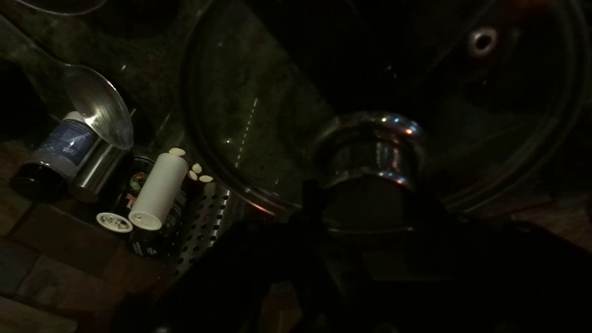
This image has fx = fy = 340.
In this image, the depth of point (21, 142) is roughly 370 mm.
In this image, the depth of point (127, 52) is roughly 329 mm.
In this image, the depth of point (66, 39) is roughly 325 mm.
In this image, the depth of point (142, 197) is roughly 393 mm.
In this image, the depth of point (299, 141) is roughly 199 mm.
